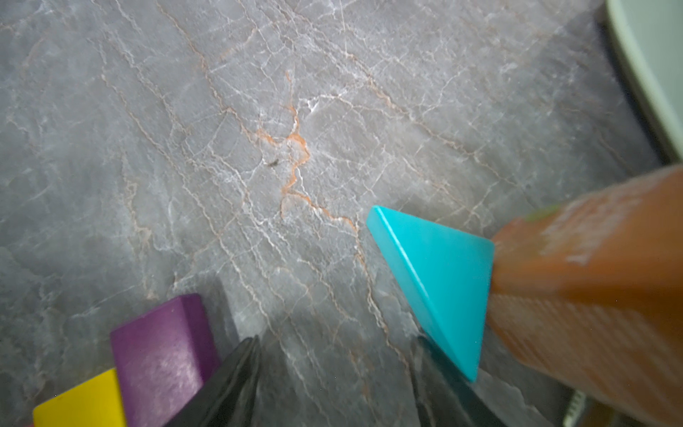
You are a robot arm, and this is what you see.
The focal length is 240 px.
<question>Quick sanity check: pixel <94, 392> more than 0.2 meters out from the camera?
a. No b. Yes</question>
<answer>a</answer>
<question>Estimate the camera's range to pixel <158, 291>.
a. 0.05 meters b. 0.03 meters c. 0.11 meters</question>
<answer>c</answer>
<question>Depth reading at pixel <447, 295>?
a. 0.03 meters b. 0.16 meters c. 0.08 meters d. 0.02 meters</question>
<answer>c</answer>
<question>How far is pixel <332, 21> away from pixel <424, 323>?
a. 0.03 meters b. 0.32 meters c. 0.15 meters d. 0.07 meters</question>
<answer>c</answer>
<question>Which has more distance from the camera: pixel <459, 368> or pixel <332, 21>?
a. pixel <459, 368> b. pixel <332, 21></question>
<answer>b</answer>
